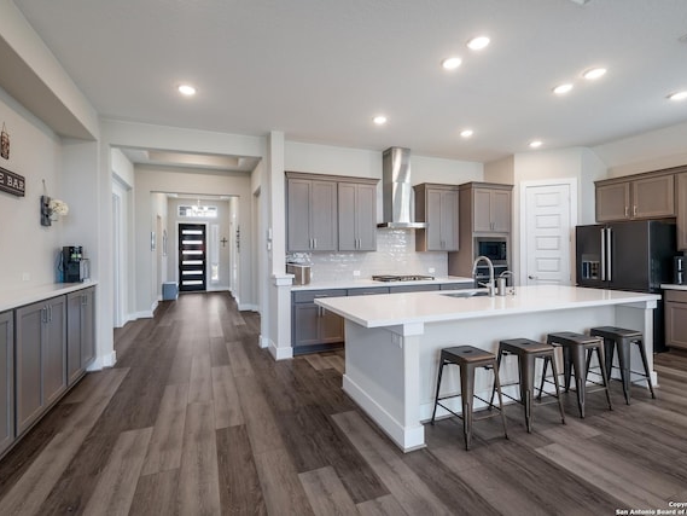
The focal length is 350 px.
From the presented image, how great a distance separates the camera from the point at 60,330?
278cm

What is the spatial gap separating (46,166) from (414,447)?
4.09 metres

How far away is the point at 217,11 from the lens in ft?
7.18

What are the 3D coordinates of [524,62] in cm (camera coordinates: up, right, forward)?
(159, 147, 288)

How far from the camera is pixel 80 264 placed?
3433 millimetres

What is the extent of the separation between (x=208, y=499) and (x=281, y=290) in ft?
8.51

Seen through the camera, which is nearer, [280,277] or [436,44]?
[436,44]

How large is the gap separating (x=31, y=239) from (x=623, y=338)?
17.1 feet

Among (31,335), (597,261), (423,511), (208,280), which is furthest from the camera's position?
(208,280)

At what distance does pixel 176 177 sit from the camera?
6684mm

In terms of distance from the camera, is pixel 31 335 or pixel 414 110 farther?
pixel 414 110

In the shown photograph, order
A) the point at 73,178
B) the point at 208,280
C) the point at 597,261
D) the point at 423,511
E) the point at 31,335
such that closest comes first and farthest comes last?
1. the point at 423,511
2. the point at 31,335
3. the point at 73,178
4. the point at 597,261
5. the point at 208,280

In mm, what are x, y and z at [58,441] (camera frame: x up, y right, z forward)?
(-1240, -1927, 2295)

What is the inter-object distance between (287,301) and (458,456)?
261 cm

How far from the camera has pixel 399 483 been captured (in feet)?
6.29

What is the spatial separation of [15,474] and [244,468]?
1.31 meters

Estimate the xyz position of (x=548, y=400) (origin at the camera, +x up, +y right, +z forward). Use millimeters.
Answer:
(-1197, 1720, 2982)

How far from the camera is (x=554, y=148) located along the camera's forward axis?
17.4 feet

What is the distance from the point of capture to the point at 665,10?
230cm

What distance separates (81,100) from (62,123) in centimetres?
29

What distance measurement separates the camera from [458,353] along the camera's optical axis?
241 cm

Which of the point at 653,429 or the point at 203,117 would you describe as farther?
the point at 203,117

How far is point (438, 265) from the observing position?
5.85m
